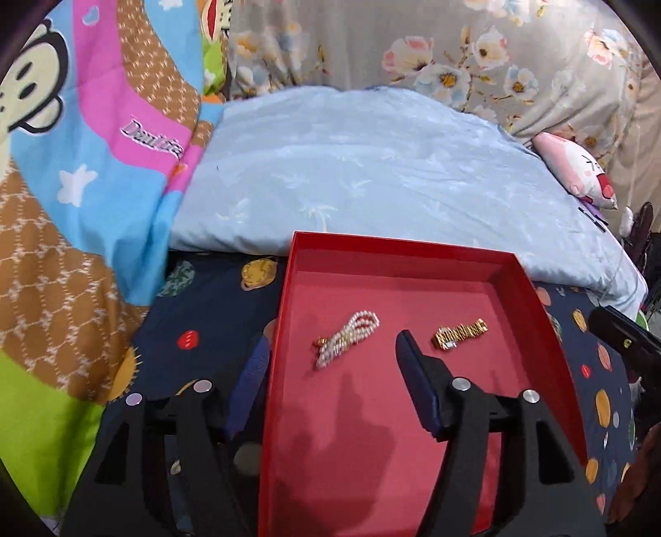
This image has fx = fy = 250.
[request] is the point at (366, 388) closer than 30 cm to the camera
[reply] yes
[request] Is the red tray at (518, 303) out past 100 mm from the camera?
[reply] yes
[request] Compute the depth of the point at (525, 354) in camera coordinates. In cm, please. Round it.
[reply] ~19 cm
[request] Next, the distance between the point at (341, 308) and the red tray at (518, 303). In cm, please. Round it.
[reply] ~19 cm
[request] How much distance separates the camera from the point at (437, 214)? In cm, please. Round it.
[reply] ~29 cm
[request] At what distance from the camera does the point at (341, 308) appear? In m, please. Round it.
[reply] ~0.22 m
